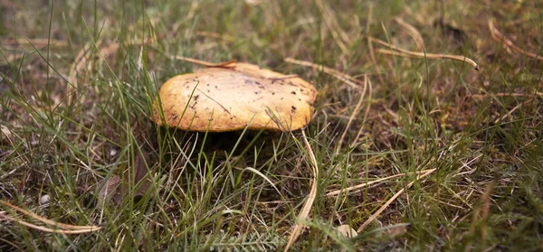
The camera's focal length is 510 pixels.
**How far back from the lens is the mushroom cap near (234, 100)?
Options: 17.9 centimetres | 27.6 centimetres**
27.6 centimetres

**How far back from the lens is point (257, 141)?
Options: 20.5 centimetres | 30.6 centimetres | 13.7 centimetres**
30.6 centimetres

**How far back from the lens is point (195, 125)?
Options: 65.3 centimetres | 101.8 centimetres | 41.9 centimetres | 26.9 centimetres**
26.9 centimetres

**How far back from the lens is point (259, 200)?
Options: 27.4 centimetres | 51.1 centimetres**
27.4 centimetres

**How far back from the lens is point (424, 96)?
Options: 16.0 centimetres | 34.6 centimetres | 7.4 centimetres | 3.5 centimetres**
34.6 centimetres

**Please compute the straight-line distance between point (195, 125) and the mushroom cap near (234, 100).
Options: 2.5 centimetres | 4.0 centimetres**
2.5 centimetres

